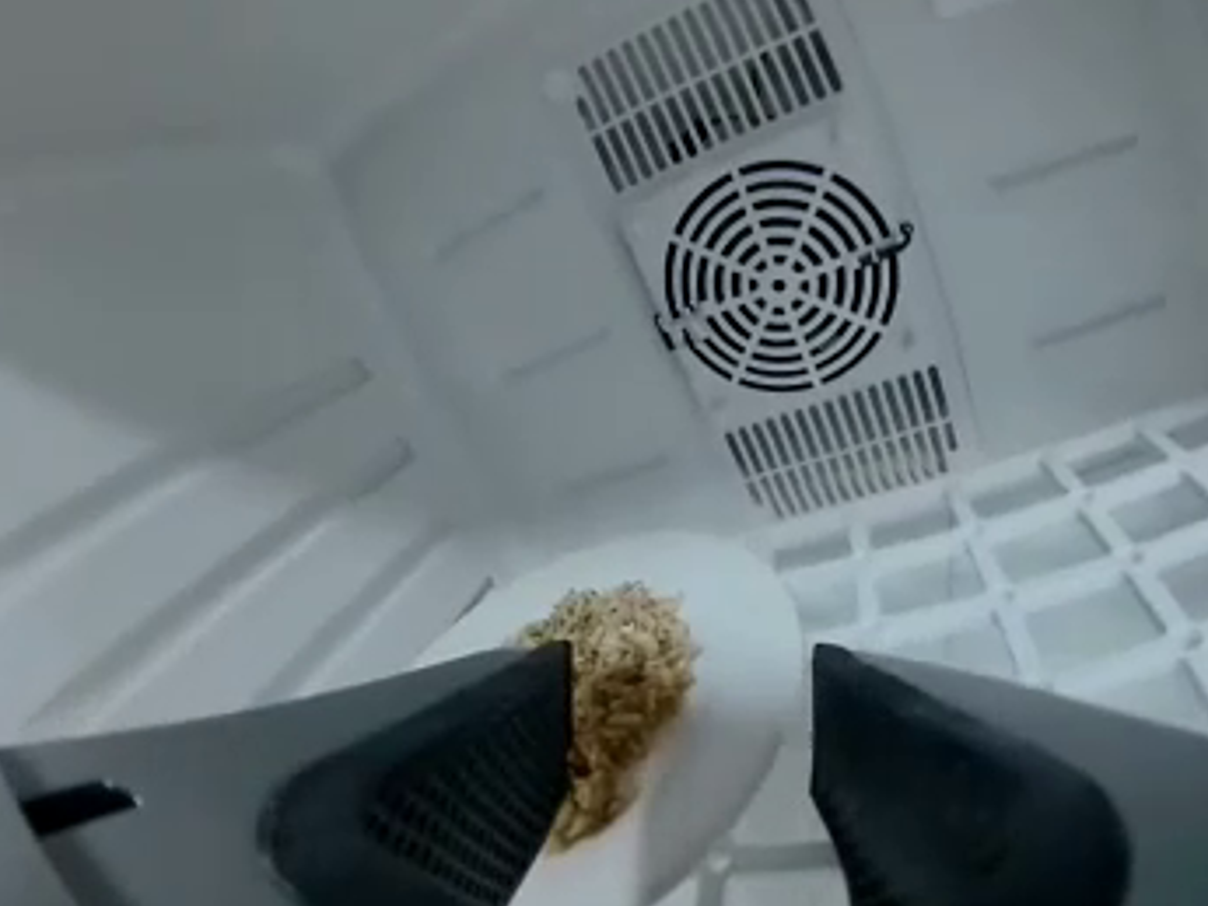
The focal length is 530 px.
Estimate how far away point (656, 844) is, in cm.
9.3
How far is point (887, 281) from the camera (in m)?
0.17
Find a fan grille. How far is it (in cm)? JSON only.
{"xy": [779, 260], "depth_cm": 17.3}
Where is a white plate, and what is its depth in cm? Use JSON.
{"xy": [709, 764], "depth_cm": 10.9}
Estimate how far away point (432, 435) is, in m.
0.23
